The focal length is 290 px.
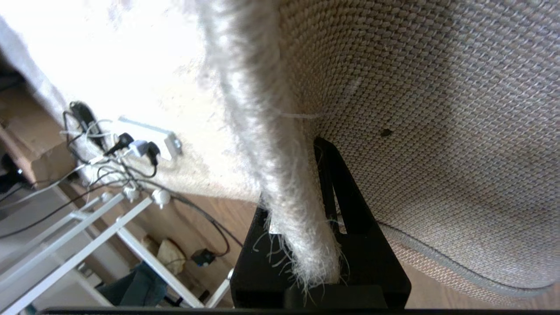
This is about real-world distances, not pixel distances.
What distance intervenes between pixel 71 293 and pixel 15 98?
683mm

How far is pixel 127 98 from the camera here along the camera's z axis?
59.5 cm

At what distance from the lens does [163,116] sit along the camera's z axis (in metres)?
0.560

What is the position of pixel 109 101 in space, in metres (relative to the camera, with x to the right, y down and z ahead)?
(-0.394, -0.141, 0.646)

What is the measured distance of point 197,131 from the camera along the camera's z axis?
1.736 feet

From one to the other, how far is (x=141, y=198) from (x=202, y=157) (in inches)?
20.10

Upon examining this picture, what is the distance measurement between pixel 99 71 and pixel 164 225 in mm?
664

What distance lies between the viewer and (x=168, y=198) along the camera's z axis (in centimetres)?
83.1

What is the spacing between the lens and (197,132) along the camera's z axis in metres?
0.529

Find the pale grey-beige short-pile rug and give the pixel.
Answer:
[271,175]

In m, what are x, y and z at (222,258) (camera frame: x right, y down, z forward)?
(-0.194, 0.309, 0.934)

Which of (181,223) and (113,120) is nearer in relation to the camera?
(113,120)

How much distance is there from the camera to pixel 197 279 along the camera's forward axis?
1304mm

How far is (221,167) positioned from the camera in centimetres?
56.5

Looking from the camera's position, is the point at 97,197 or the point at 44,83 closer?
the point at 44,83

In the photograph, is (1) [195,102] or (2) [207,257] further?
(2) [207,257]

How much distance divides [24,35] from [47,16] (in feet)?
0.553

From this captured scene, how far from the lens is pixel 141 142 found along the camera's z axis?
591 mm
